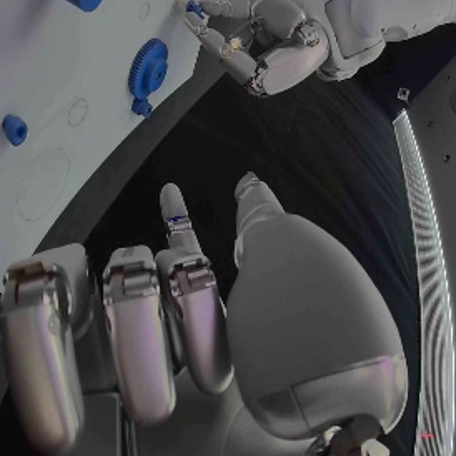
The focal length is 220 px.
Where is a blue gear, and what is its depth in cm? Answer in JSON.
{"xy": [148, 70], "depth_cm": 21.7}
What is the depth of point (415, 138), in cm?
197.4
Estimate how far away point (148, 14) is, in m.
0.177
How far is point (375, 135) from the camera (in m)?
1.827
